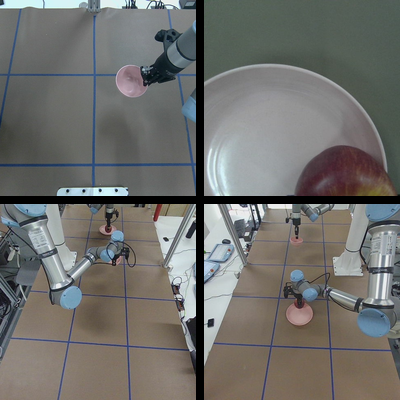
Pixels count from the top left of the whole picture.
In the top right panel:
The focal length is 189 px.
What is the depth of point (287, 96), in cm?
18.0
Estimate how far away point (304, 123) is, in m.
0.185
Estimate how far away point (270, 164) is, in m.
0.187
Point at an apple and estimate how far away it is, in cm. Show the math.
Pixel: (346, 173)
Edge pixels: (303, 170), (385, 170)
Size in pixels = 385 - 303 = 82 px
True size: about 6.5 cm
Depth = focal length * true size / size in pixels = 189 * 6.5 / 82 = 15.0 cm
